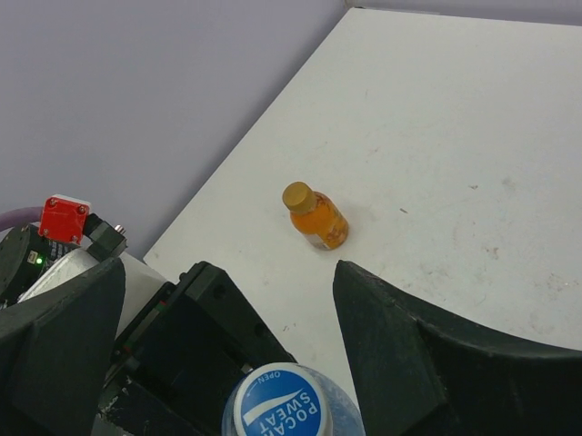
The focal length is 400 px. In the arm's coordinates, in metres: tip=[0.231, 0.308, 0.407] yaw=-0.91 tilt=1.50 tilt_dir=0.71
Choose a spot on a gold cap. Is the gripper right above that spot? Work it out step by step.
Gold cap: at (299, 199)
Spot straight below the gripper: (435, 412)
Offset right in the picture ~ -0.080 m
Offset up in the picture ~ 0.250 m
Picture right, in the arm's axes = (cos(yaw), sin(yaw)) = (cos(-0.91), sin(-0.91)) = (0.614, -0.790)
Picture up, in the arm's axes = (-sin(yaw), cos(yaw)) = (0.790, 0.614)
Move = offset right * picture right + offset up * picture up = -0.080 * (0.614, -0.790) + 0.250 * (0.790, 0.614) = (0.148, 0.217) m
Goal = tip + move = (0.231, 0.308) + (0.148, 0.217) = (0.379, 0.525) m
Distance to move = sqrt(0.148**2 + 0.217**2) = 0.263 m
Lined up (within 0.02 m)? 0.263 >= 0.02, so no
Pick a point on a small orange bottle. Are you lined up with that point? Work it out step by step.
Small orange bottle: at (317, 220)
Spot straight below the gripper: (435, 412)
Offset right in the picture ~ -0.075 m
Offset up in the picture ~ 0.238 m
Picture right, in the arm's axes = (cos(yaw), sin(yaw)) = (cos(-0.91), sin(-0.91)) = (0.614, -0.790)
Picture up, in the arm's axes = (-sin(yaw), cos(yaw)) = (0.790, 0.614)
Move = offset right * picture right + offset up * picture up = -0.075 * (0.614, -0.790) + 0.238 * (0.790, 0.614) = (0.142, 0.205) m
Goal = tip + move = (0.231, 0.308) + (0.142, 0.205) = (0.373, 0.513) m
Distance to move = sqrt(0.142**2 + 0.205**2) = 0.249 m
Lined up (within 0.02 m)? 0.249 >= 0.02, so no
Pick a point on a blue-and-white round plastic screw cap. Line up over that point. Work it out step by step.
Blue-and-white round plastic screw cap: at (280, 404)
Spot straight below the gripper: (435, 412)
Offset right in the picture ~ 0.015 m, ignoring height (the point only appears left of the landing spot because of the viewpoint)
Offset up in the picture ~ -0.048 m, ignoring height (the point only appears above the landing spot because of the viewpoint)
Picture right, in the arm's axes = (cos(yaw), sin(yaw)) = (cos(-0.91), sin(-0.91)) = (0.614, -0.790)
Picture up, in the arm's axes = (-sin(yaw), cos(yaw)) = (0.790, 0.614)
Move = offset right * picture right + offset up * picture up = 0.015 * (0.614, -0.790) + (-0.048) * (0.790, 0.614) = (-0.029, -0.041) m
Goal = tip + move = (0.231, 0.308) + (-0.029, -0.041) = (0.202, 0.267) m
Distance to move = sqrt((-0.029)**2 + (-0.041)**2) = 0.050 m
Lined up before moving (within 0.02 m)? 0.050 >= 0.02, so no
